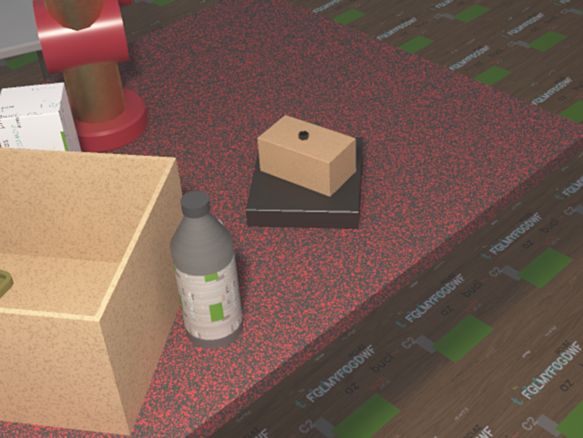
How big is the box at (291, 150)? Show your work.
Real span ≈ 13.8 cm
Edge pixels: (257, 139), (354, 171)
Span in the image = sqrt((354 - 257)^2 + (171 - 139)^2) = 102 px
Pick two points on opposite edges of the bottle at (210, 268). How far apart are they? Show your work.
Real span ≈ 6.6 cm
Edge pixels: (175, 275), (235, 264)
Span in the image = sqrt((235 - 175)^2 + (275 - 264)^2) = 61 px
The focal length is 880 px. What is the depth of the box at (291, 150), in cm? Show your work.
Distance from the camera = focal length * real span / span in the image = 880 * 13.8 / 102 = 119.1 cm
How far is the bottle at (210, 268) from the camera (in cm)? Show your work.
Distance from the camera = focal length * real span / span in the image = 880 * 6.6 / 61 = 95.2 cm
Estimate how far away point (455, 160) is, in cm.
126.2
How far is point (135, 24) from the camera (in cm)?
341.7
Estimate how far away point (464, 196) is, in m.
1.196
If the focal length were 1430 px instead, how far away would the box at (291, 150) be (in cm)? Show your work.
Distance from the camera = focal length * real span / span in the image = 1430 * 13.8 / 102 = 193.5 cm
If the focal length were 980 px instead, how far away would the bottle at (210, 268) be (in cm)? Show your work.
Distance from the camera = focal length * real span / span in the image = 980 * 6.6 / 61 = 106.0 cm
